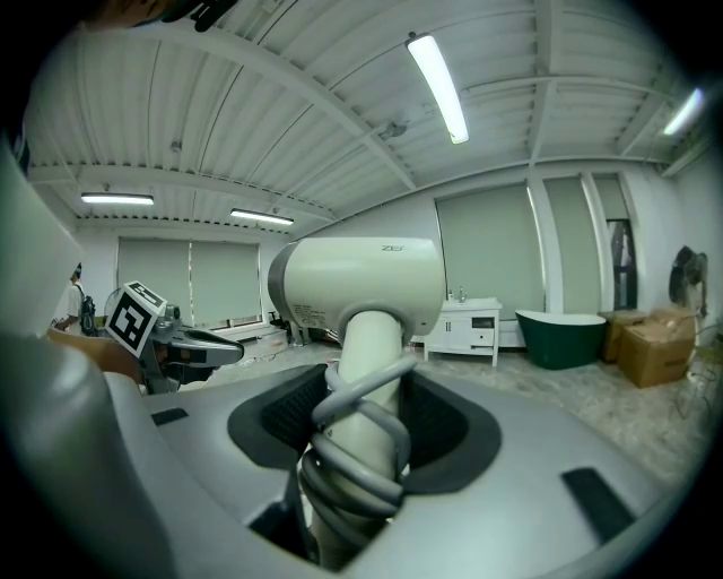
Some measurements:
The z-distance from the camera to the surface at column 493, row 146 is 1.58 meters.
The camera's distance to the surface at column 304, row 135 comes out to 1.46 meters.
As for the surface at column 270, row 362 and the surface at column 394, row 150, the farther away is the surface at column 270, row 362.
Between the surface at column 391, row 163 and the surface at column 493, row 146, the distance is 1.46 meters.
The real-world distance between the surface at column 456, row 282 and the surface at column 394, row 150 is approximately 2.11 meters.
Looking at the surface at column 456, row 282 and the surface at column 391, row 163, the one further back is the surface at column 456, row 282.
The surface at column 390, row 212 appears at a camera distance of 3.06 meters.
